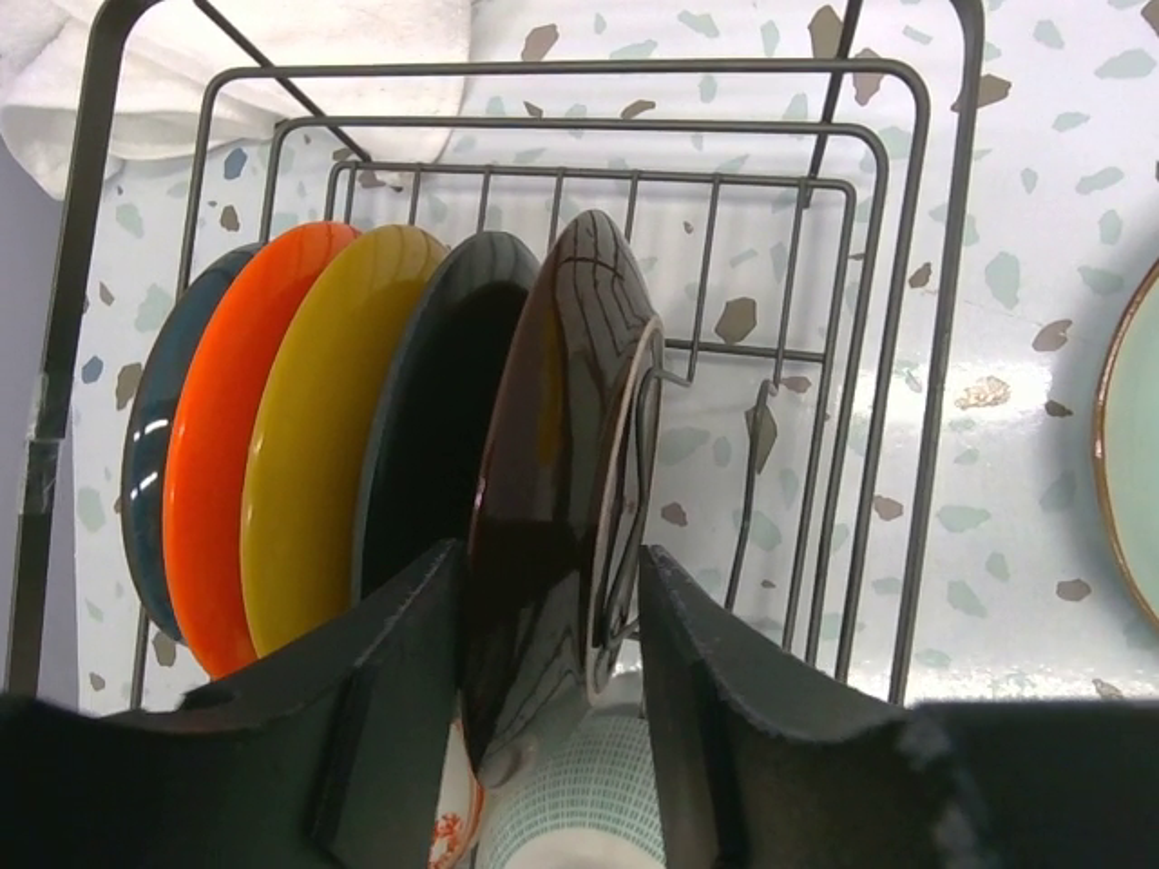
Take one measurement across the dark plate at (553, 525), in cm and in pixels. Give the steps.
Actual size ≈ 13.6 cm
Edge pixels: (513, 774), (611, 221)
Size in the image = sqrt((611 - 513)^2 + (774 - 221)^2) = 562 px
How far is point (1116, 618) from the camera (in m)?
0.24
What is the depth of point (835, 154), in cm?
26.3
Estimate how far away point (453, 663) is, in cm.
12.7
